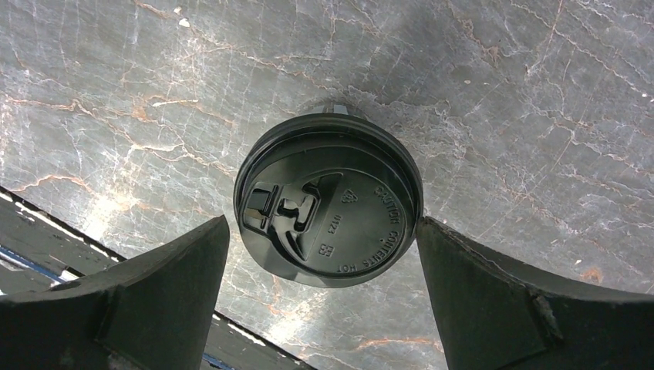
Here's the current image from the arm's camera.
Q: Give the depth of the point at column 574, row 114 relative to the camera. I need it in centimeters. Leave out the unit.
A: 22.3
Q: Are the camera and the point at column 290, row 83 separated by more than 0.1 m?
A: yes
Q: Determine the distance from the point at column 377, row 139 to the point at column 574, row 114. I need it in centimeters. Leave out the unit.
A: 17.2
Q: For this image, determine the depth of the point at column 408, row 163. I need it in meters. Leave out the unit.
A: 0.146
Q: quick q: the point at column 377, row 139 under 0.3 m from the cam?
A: yes
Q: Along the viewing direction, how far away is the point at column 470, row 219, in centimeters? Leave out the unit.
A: 26.6
